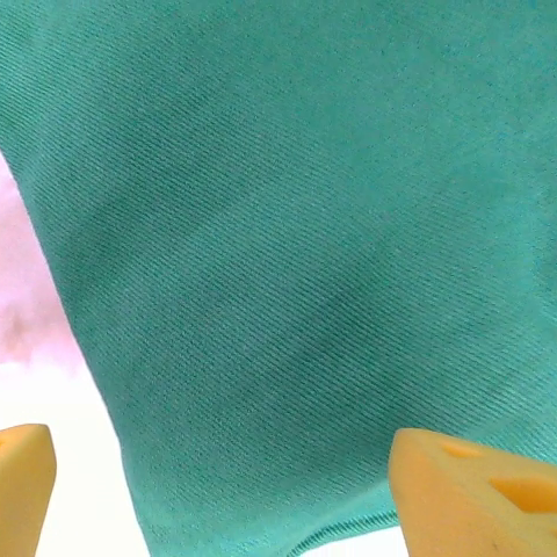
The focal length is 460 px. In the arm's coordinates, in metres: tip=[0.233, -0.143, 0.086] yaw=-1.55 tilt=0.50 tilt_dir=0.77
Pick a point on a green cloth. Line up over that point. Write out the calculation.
Green cloth: pixel (351, 289)
Going straight down, the gripper lands at: (258, 405)
Error right in the image ≈ 0.022 m
Error up in the image ≈ 0.031 m
Image right, in the arm's axes = (cos(yaw), sin(yaw)) = (cos(-1.55), sin(-1.55)) = (0.021, -1.000)
Image up, in the arm's axes = (-sin(yaw), cos(yaw)) = (1.000, 0.021)
Move = error right · image right + error up · image up = 0.022 · (0.021, -1.000) + 0.031 · (1.000, 0.021) = (0.031, -0.021) m
Target = tip + move = (0.233, -0.143) + (0.031, -0.021) = (0.264, -0.164) m
Length of the move = √(0.031² + (-0.021)²) = 0.037 m
Already lined up (within 0.02 m)? 0.037 ≥ 0.02, so no
